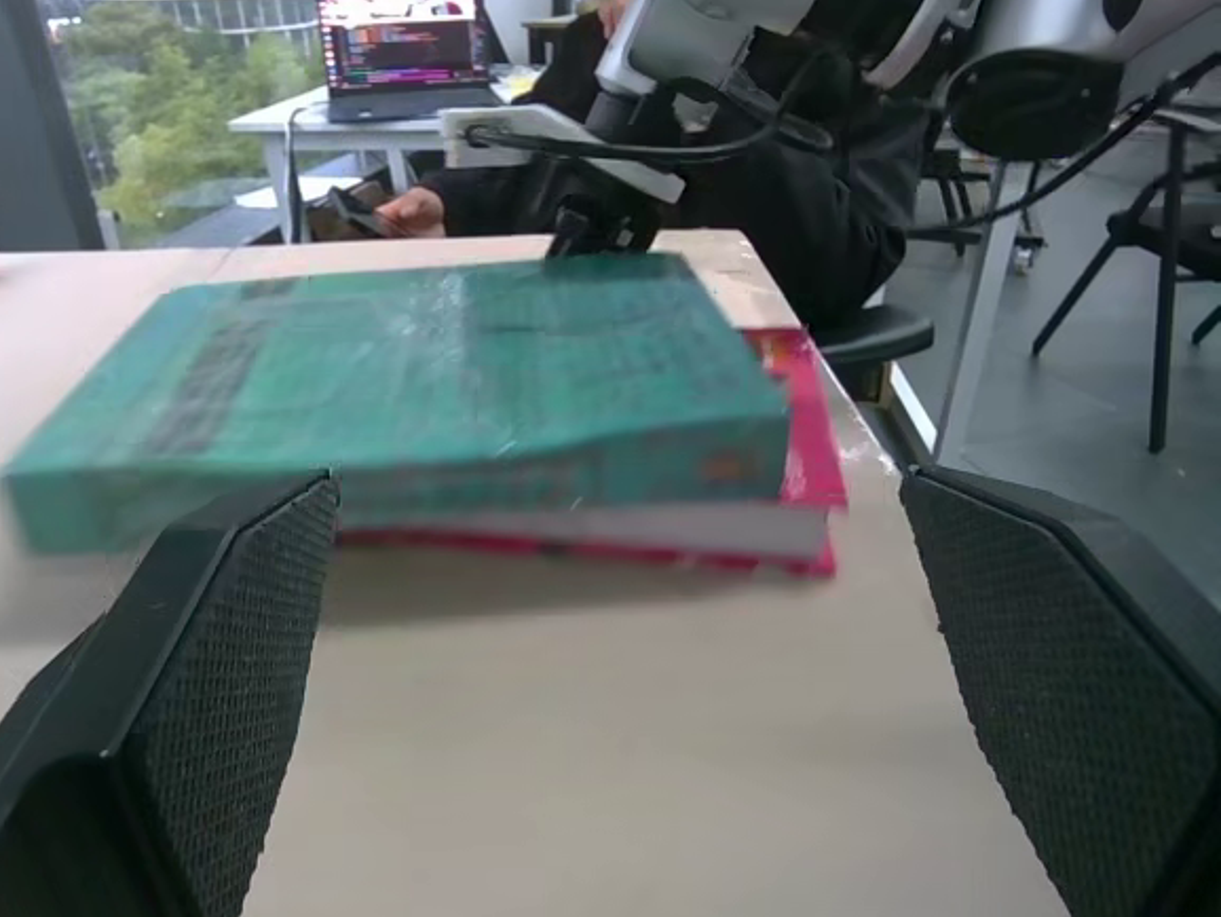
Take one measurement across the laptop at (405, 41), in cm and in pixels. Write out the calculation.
True size ≈ 25.3 cm
Edges: (323, 49), (489, 33)
Apparent size = sqrt((489 - 323)^2 + (49 - 33)^2) = 167 px
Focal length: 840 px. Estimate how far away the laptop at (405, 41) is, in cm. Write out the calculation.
Distance from the camera = focal length * true size / apparent size = 840 * 25.3 / 167 = 127.3 cm
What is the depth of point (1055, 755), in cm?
7.3
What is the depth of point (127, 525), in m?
0.258
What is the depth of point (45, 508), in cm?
25.5
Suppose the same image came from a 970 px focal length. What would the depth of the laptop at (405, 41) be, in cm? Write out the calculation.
Distance from the camera = focal length * true size / apparent size = 970 * 25.3 / 167 = 147.0 cm
